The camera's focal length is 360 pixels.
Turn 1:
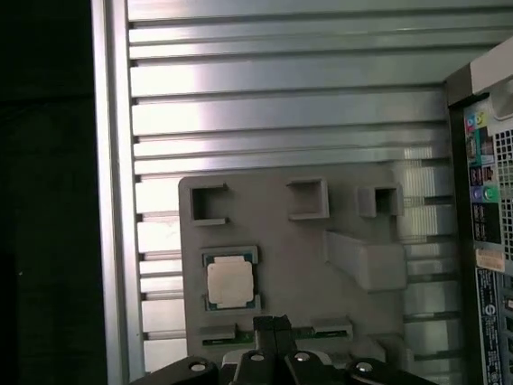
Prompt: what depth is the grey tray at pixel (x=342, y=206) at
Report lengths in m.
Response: 0.364 m

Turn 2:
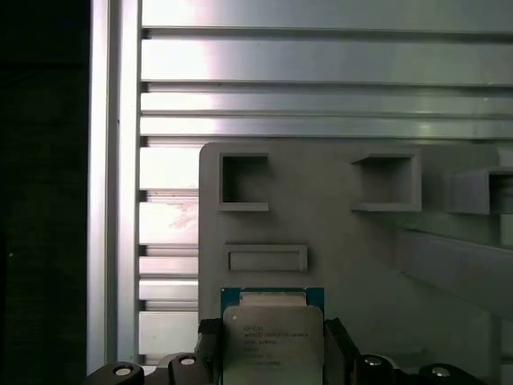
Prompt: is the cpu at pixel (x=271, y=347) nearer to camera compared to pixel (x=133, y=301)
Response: Yep

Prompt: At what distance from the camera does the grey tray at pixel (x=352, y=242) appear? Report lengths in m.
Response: 0.257 m

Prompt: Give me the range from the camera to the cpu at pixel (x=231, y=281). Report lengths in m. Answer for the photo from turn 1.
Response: 0.341 m

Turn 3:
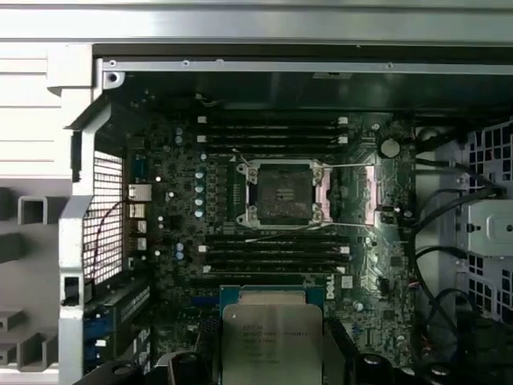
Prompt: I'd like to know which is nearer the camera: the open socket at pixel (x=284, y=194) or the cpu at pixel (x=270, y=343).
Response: The cpu

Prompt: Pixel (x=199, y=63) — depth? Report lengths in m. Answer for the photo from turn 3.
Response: 0.240 m

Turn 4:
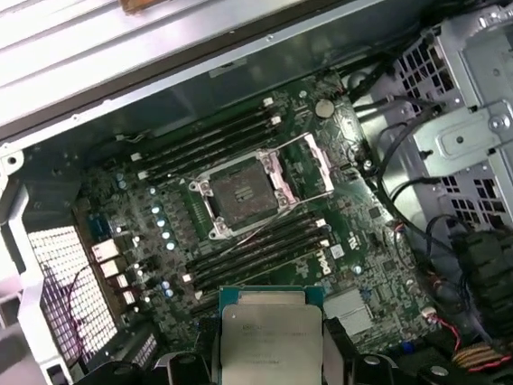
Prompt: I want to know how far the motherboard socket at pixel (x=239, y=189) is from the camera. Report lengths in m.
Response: 0.380 m

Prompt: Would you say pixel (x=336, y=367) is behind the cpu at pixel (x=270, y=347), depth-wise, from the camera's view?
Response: Nope

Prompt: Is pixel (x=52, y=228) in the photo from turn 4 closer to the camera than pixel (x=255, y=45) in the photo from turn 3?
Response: Nope

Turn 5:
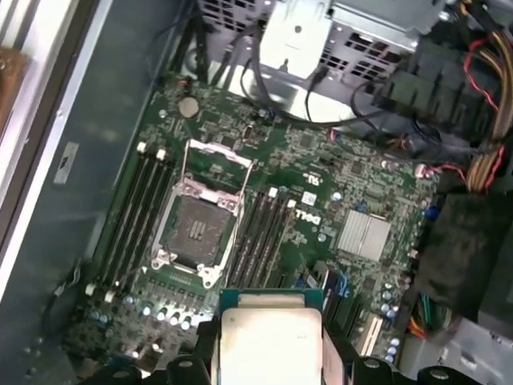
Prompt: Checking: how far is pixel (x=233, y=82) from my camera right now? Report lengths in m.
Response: 0.378 m

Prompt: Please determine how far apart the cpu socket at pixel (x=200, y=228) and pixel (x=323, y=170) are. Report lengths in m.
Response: 0.138 m

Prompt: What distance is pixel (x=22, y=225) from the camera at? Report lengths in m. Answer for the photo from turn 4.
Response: 0.245 m

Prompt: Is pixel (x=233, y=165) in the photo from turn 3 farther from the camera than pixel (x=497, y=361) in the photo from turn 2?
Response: Yep

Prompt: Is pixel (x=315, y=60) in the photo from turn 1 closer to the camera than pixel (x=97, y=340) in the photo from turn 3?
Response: Nope

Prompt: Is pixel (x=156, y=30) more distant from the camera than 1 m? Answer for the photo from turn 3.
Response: Nope

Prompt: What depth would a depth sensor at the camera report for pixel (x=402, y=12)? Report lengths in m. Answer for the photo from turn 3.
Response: 0.413 m

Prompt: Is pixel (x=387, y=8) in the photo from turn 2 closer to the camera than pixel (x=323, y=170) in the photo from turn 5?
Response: Yep

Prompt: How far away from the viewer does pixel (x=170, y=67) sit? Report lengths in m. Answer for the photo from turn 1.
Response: 0.366 m

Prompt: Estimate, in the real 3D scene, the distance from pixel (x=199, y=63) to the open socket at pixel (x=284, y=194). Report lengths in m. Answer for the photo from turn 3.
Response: 0.185 m

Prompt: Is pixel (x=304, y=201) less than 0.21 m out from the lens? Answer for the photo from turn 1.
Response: Nope

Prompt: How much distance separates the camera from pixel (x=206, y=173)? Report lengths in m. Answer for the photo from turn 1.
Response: 0.366 m

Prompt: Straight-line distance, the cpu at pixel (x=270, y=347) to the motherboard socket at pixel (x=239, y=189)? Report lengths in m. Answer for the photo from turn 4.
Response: 0.241 m

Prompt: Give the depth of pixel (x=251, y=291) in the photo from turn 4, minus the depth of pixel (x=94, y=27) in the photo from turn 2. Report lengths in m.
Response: -0.102 m

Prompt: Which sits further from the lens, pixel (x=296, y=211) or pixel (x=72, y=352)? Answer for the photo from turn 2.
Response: Pixel (x=72, y=352)

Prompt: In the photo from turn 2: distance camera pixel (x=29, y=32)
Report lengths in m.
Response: 1.060 m

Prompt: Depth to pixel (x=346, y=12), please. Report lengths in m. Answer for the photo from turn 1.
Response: 0.375 m

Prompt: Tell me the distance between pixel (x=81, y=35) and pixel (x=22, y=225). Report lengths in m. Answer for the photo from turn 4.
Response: 0.257 m

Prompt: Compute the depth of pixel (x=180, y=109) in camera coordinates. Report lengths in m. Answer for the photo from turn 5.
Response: 0.357 m

